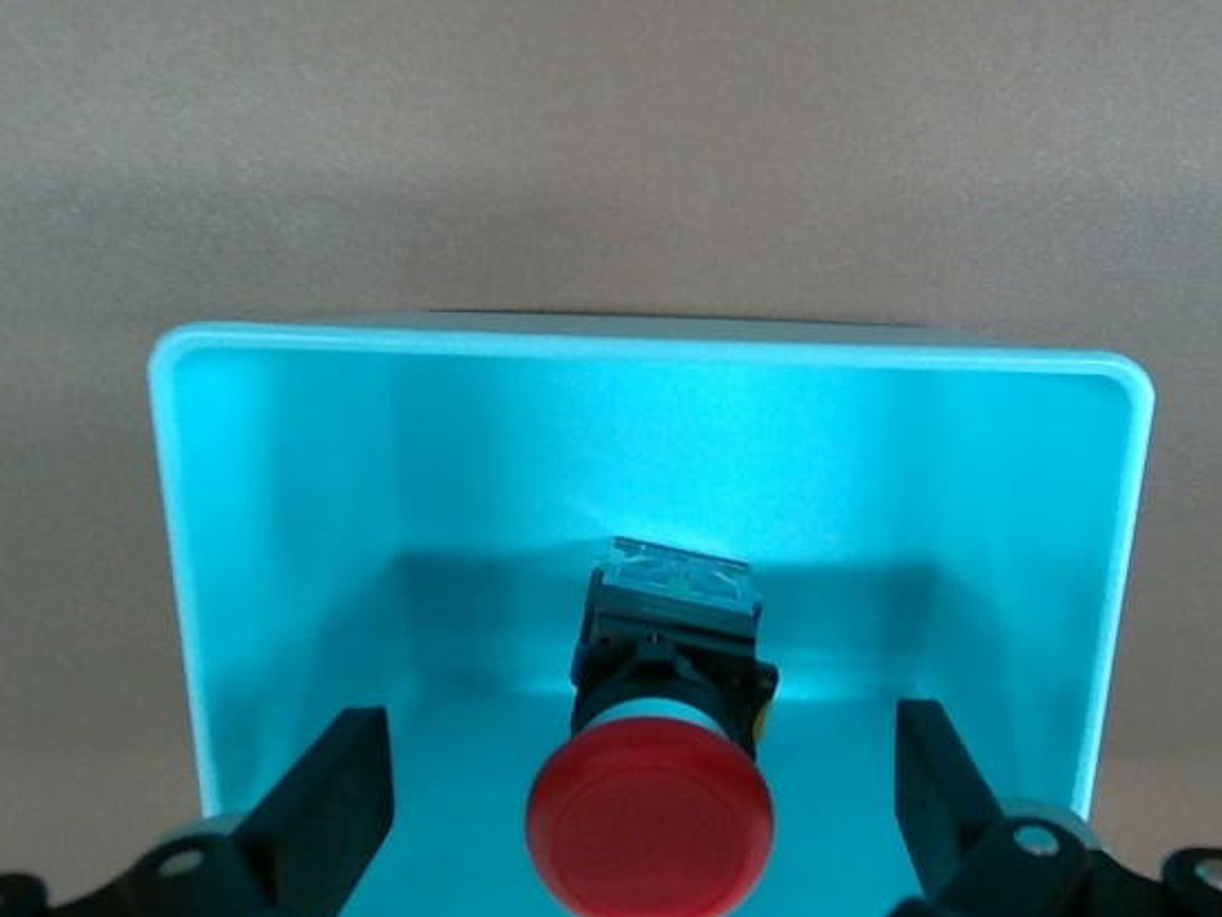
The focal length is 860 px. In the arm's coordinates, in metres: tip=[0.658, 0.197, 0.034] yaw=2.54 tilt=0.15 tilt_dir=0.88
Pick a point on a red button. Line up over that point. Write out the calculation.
Red button: pixel (651, 820)
Going straight down, the gripper lands at: (648, 724)
Gap right in the image: about 0.004 m
Gap up in the image: about 0.010 m, after correcting for the viewing angle (in raw pixels, the point is below the landing spot)
Image right, in the arm's axes = (cos(yaw), sin(yaw)) = (cos(2.54), sin(2.54)) = (-0.824, 0.566)
Image up, in the arm's axes = (-sin(yaw), cos(yaw)) = (-0.566, -0.824)
Move = gap right * image right + gap up * image up = 0.004 * (-0.824, 0.566) + 0.010 * (-0.566, -0.824) = (-0.009, -0.006) m
Target = tip + move = (0.658, 0.197) + (-0.009, -0.006) = (0.649, 0.191) m
Length of the move = sqrt((-0.009)^2 + (-0.006)^2) = 0.011 m
Lined up to begin with (within 0.02 m)? 0.011 < 0.02, so yes
